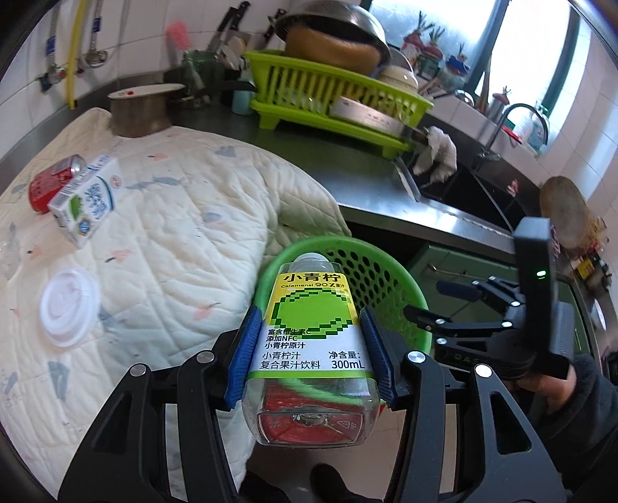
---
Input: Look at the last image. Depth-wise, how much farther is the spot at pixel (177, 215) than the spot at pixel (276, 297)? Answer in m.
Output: I'd say 0.133 metres.
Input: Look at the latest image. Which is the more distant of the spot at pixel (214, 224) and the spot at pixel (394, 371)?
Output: My answer is the spot at pixel (214, 224).
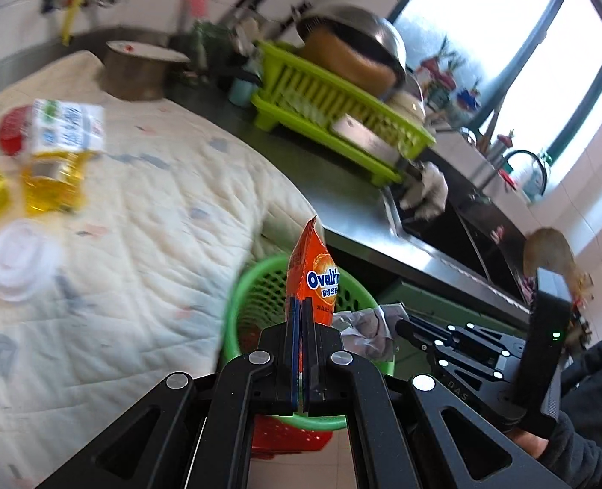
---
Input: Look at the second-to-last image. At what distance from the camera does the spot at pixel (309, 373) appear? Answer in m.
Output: The camera is 0.077 metres from the spot at pixel (309, 373).
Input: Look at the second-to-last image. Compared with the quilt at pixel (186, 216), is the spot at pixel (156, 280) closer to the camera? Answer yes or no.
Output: yes
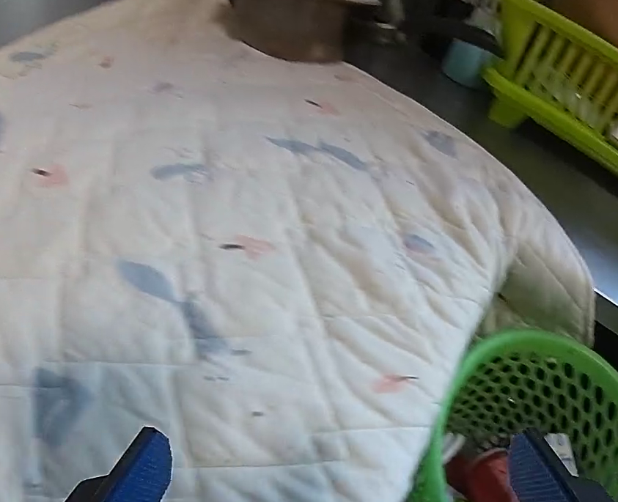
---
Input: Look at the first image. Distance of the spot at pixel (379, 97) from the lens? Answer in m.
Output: Depth: 0.418 metres.
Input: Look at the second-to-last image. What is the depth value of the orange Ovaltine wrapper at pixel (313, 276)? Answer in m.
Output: Looks like 0.139 metres.
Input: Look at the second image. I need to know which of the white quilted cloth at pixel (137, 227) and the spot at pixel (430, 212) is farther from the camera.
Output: The spot at pixel (430, 212) is deeper.
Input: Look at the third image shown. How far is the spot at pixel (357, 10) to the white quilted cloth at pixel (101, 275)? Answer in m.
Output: Close to 0.422 metres.
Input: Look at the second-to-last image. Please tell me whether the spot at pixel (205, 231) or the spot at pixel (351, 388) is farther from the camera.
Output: It's the spot at pixel (205, 231).
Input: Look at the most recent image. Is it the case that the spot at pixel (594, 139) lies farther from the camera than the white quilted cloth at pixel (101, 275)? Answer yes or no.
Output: yes
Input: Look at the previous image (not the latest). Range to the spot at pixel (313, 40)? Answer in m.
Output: Close to 0.408 metres.
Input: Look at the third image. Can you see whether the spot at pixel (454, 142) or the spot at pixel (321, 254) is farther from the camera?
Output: My answer is the spot at pixel (454, 142).
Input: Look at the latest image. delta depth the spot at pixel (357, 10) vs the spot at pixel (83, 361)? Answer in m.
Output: 0.266 metres behind.
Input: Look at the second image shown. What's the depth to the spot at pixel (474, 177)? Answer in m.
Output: It's 0.861 metres away.
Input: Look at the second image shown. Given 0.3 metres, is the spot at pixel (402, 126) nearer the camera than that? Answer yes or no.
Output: no
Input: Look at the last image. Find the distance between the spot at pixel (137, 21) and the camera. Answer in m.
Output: Approximately 0.500 metres.
